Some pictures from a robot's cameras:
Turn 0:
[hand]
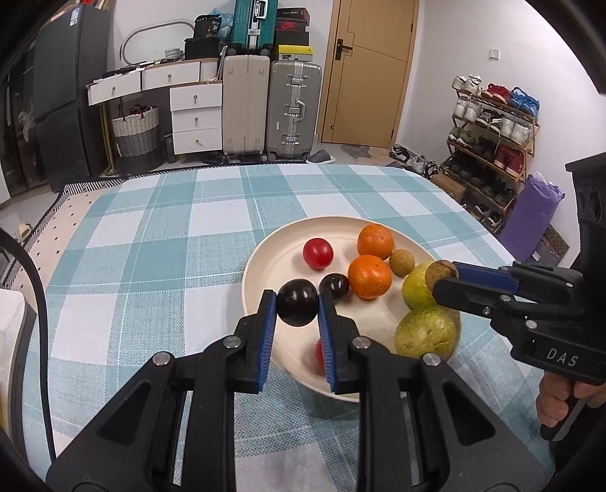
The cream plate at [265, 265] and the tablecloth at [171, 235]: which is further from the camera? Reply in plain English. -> My answer is the tablecloth.
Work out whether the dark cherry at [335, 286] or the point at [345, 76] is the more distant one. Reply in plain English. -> The point at [345, 76], by depth.
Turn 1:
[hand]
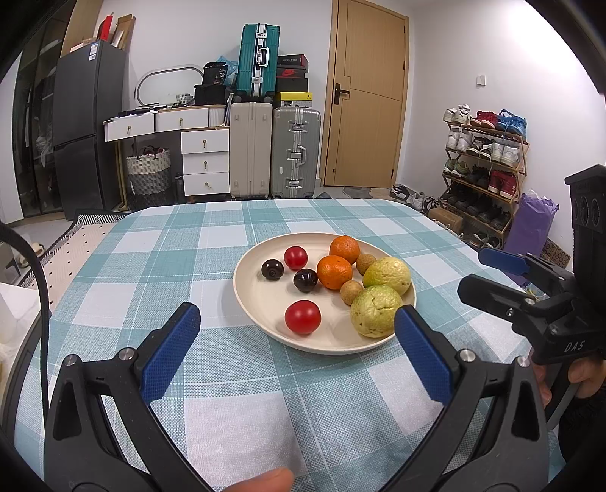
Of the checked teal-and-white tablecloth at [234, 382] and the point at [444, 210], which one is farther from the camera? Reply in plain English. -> I think the point at [444, 210].
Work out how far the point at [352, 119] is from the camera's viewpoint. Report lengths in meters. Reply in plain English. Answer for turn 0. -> About 2.195 m from the camera.
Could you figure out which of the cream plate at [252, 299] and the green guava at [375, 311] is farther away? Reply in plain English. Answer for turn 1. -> I think the cream plate.
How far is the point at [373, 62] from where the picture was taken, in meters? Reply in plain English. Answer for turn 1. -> Estimated at 1.937 m.
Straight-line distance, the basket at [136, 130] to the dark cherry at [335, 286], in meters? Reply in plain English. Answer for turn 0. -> Around 1.853 m, point to point.
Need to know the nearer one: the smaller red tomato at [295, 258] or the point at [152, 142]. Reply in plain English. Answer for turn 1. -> The smaller red tomato at [295, 258] is nearer.
